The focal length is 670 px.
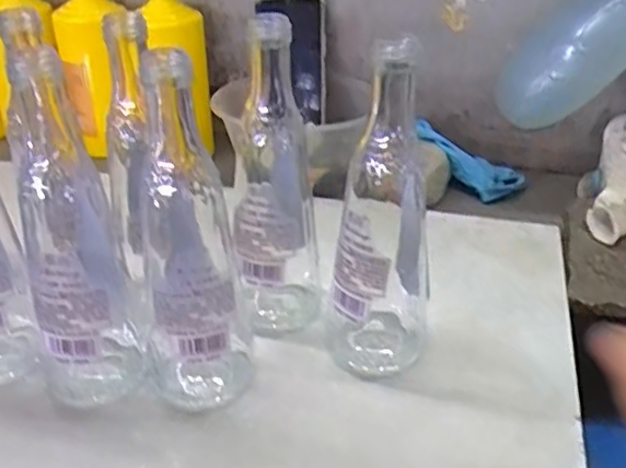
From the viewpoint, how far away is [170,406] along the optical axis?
41.0cm

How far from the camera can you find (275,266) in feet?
1.50

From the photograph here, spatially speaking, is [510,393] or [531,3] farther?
[531,3]

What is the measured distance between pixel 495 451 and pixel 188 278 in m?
0.20

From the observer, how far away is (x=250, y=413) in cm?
41.4

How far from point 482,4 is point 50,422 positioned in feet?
1.85

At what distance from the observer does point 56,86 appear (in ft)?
1.20

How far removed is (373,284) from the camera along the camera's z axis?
0.41m

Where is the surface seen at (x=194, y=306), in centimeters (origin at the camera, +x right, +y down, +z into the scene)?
(-6.7, 4.1, 37.7)

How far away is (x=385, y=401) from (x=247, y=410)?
0.09m

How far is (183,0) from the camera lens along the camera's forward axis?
2.462 feet

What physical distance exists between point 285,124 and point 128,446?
218 millimetres

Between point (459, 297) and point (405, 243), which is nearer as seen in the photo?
point (405, 243)

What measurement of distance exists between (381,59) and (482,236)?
0.28m

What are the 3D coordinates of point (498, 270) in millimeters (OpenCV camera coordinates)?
(153, 30, 552)

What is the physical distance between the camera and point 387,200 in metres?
0.40

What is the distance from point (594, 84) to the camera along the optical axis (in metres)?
0.57

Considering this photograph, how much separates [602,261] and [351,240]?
259 millimetres

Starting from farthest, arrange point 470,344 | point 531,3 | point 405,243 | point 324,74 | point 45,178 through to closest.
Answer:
1. point 324,74
2. point 531,3
3. point 470,344
4. point 405,243
5. point 45,178

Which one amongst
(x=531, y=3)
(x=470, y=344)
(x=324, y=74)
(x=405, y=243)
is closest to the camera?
(x=405, y=243)

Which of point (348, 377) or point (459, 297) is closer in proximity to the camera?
point (348, 377)

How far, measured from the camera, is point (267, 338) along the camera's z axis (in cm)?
46.8

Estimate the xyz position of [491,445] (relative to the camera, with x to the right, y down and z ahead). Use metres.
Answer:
(0.105, 0.125, 0.393)
